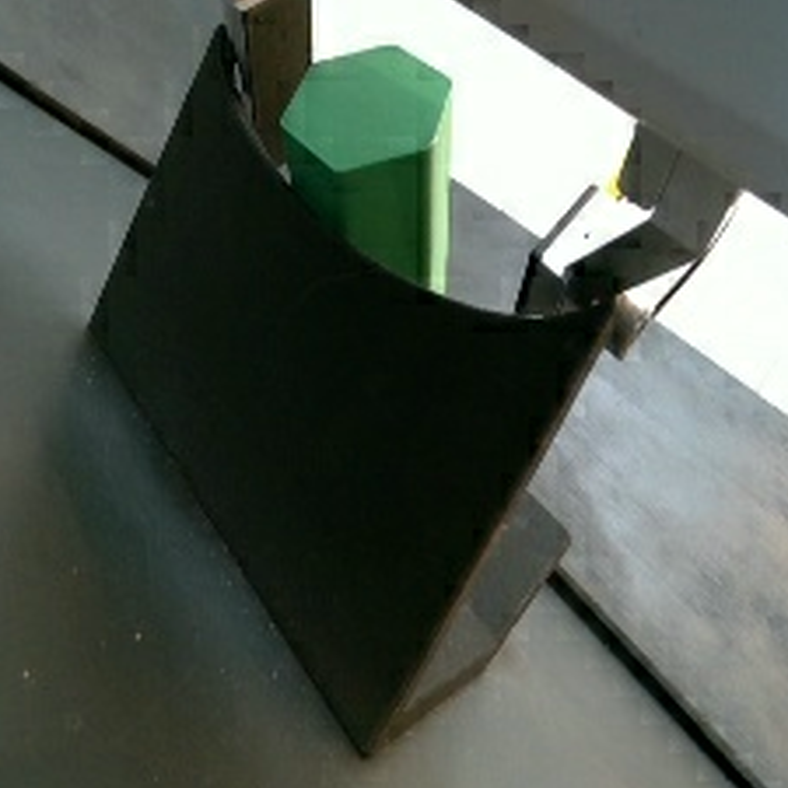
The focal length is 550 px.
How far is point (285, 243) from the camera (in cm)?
12.5
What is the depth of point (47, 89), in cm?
35.6
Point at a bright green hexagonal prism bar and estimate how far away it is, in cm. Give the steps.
Position in the image: (365, 134)
Opposite edges: (292, 169), (446, 169)
Size in pixels = 446 − 292 = 154 px
Real size ≈ 3.5 cm
Distance from the camera = focal length × real size / size in pixels = 550 × 3.5 / 154 = 12.5 cm
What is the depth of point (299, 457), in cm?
11.6
